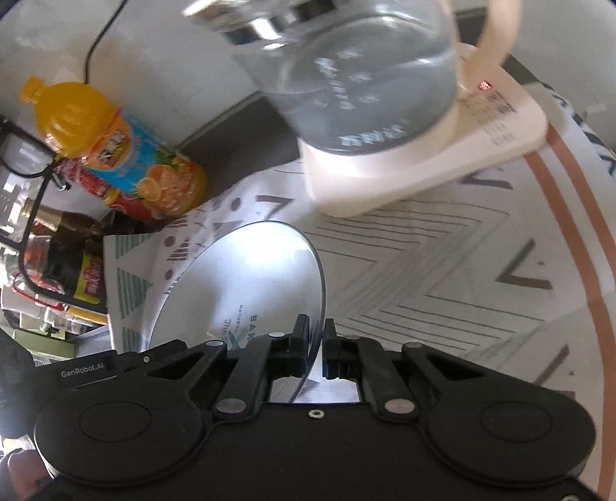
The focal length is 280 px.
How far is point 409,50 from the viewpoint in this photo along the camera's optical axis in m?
0.124

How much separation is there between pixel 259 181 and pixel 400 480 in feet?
0.989

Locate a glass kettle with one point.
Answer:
(357, 65)

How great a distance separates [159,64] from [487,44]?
337mm

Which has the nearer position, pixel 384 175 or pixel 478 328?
pixel 478 328

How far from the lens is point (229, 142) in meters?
0.349

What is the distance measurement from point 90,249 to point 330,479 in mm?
453

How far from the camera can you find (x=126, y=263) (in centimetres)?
34.7

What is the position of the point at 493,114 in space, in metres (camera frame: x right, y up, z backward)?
(0.152, 0.117, -0.190)

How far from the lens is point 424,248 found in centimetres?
20.6

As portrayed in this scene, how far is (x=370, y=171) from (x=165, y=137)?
0.305 m

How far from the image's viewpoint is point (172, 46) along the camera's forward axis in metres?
0.229

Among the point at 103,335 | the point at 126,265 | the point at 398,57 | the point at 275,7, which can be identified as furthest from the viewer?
the point at 103,335

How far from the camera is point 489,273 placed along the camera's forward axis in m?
0.178

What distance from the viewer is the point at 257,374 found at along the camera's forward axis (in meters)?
0.069

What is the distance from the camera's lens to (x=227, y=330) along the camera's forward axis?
193 mm

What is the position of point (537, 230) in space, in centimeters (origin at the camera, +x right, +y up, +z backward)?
(16.7, 1.6, -17.0)

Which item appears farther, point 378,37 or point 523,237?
point 523,237

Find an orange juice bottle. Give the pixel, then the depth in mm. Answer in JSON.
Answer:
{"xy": [115, 146], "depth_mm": 241}
